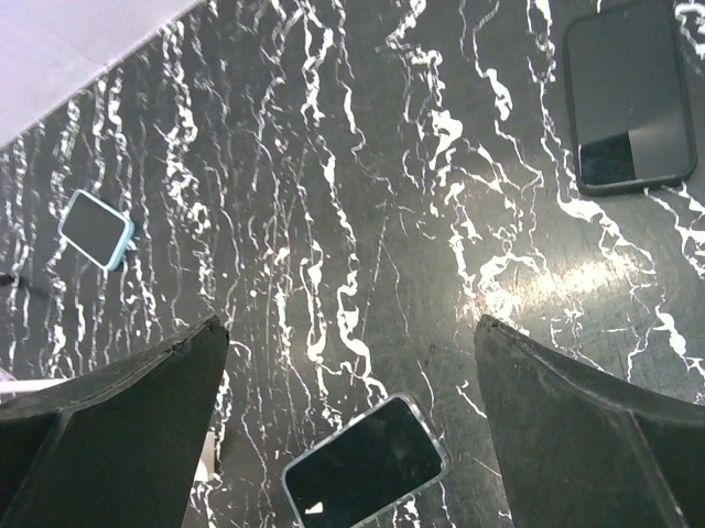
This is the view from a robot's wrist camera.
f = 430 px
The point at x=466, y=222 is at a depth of 37.4 centimeters.
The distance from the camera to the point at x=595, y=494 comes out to 7.5 centimeters.
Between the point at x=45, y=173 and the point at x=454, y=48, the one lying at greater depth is the point at x=45, y=173.
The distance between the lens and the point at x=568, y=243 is 33.3 centimeters.
